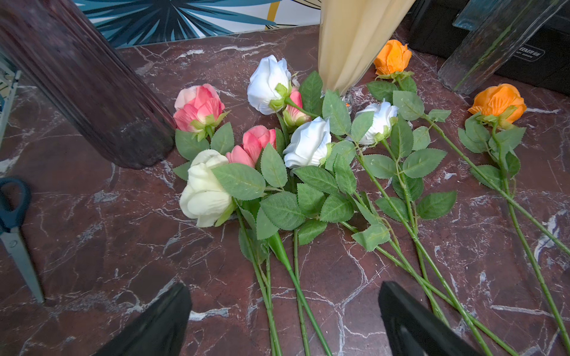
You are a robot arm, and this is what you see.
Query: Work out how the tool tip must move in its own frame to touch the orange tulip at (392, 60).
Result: 20.4 centimeters right; 10.2 centimeters up; 36.6 centimeters forward
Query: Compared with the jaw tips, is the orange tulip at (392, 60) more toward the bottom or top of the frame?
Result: top
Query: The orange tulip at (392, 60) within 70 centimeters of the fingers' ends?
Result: yes
